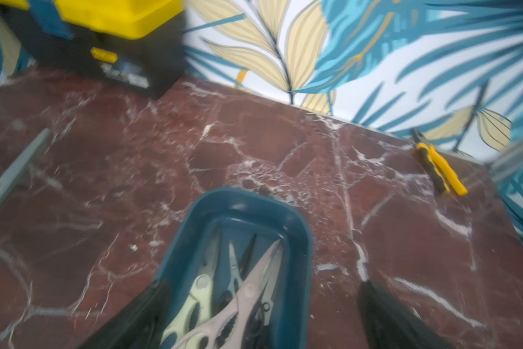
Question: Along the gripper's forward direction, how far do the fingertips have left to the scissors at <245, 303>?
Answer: 9.0 centimetres

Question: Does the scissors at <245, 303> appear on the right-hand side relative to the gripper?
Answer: nope

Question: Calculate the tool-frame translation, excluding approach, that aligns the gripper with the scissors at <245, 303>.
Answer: left 2.3 centimetres and down 15.0 centimetres

